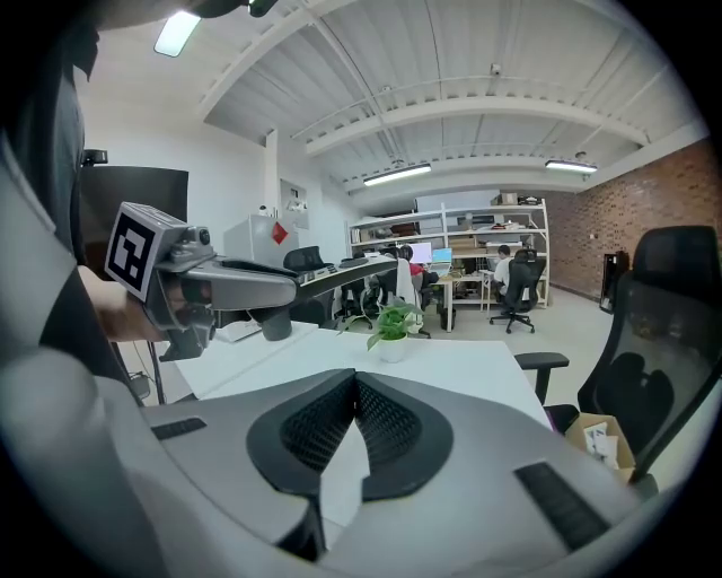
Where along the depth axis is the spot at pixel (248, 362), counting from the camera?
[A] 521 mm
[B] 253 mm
[A]

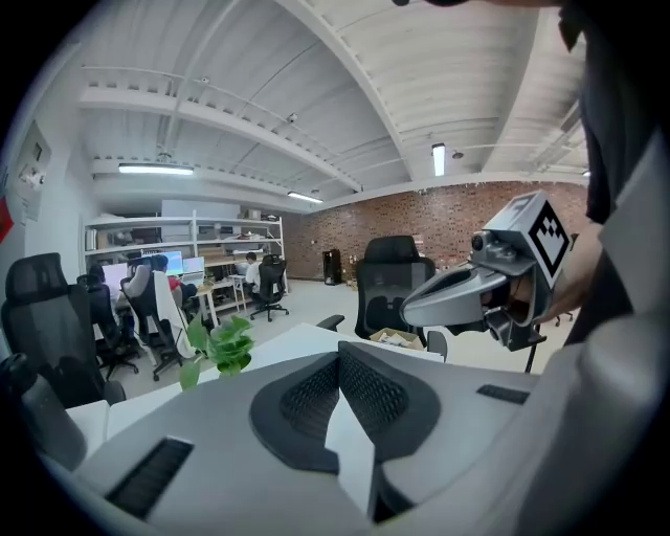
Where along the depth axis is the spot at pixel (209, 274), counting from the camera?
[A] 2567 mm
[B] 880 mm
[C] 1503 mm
[A]

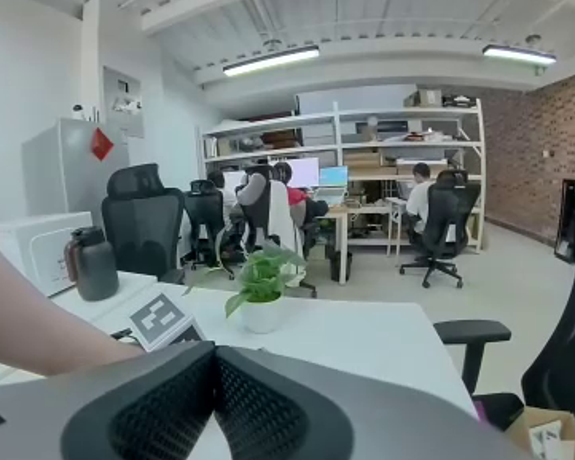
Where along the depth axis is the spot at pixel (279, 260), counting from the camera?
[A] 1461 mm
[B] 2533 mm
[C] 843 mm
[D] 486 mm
[D]

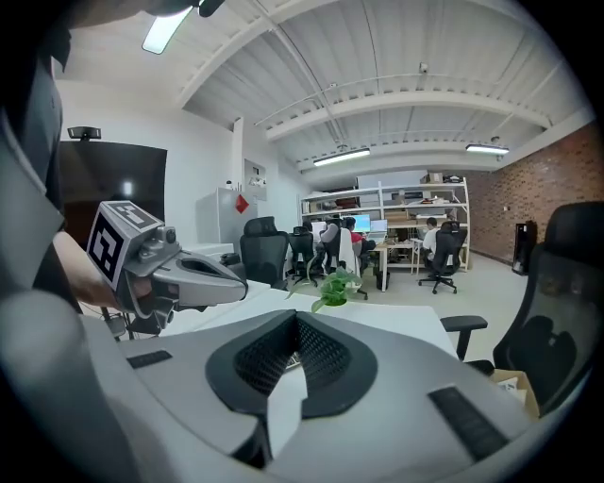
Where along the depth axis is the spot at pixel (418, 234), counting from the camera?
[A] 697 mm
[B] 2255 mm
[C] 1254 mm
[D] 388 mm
[B]

